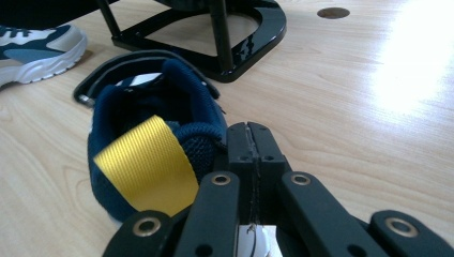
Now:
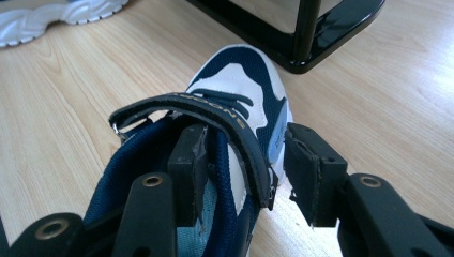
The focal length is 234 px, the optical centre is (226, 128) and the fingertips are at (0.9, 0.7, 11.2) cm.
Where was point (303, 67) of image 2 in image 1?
[231, 76]
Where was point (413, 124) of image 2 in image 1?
[321, 97]
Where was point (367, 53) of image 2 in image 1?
[280, 60]
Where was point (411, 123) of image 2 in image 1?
[319, 97]
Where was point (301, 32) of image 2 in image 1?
[222, 54]
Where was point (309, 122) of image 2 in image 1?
[242, 112]
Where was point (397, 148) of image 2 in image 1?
[312, 114]
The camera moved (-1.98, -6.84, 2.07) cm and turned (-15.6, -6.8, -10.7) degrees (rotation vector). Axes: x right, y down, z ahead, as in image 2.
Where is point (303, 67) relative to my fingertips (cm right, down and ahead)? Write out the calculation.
Same point in image 1: (231, 76)
Lens distortion: small
Without the rotation = (231, 76) rotated by (15.6, 6.8, 10.7) degrees = (278, 7)
Disparity in y = 7 - 67 = -60 px
Pixels from centre = 7 - 128 = -121 px
Depth = (focal length * move down - pixels from centre * move ahead) / disparity = (234 * (-6.84) - (-121) * 2.07) / (-60) = (-1600.56 - (-250.47)) / (-60) = -1350.09 / (-60) = 22.5 cm
Right of the camera = (x - centre x) * depth / focal length = (303 - 226) * 22.5 / 234 = 7.4 cm
Down from the camera = (y - centre y) * depth / focal length = (67 - 128) * 22.5 / 234 = -5.9 cm
Offset = (right, down, depth) - fingertips = (7.4, -5.9, 22.5) - (0.9, 0.7, 11.2) = (6.5, -6.6, 11.3) cm
Between the fingers? no
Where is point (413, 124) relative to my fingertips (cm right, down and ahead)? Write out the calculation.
Same point in image 1: (321, 97)
Lens distortion: small
Without the rotation = (321, 97) rotated by (15.6, 6.8, 10.7) degrees = (374, 48)
Disparity in y = 48 - 124 = -76 px
Pixels from centre = 48 - 128 = -80 px
Depth = (focal length * move down - pixels from centre * move ahead) / disparity = (234 * (-6.84) - (-80) * 2.07) / (-76) = (-1600.56 - (-165.6)) / (-76) = -1434.96 / (-76) = 18.9 cm
Right of the camera: about 15.4 cm
Down from the camera: about -0.3 cm
Offset = (right, down, depth) - fingertips = (15.4, -0.3, 18.9) - (0.9, 0.7, 11.2) = (14.5, -1.0, 7.7) cm
Between the fingers? no
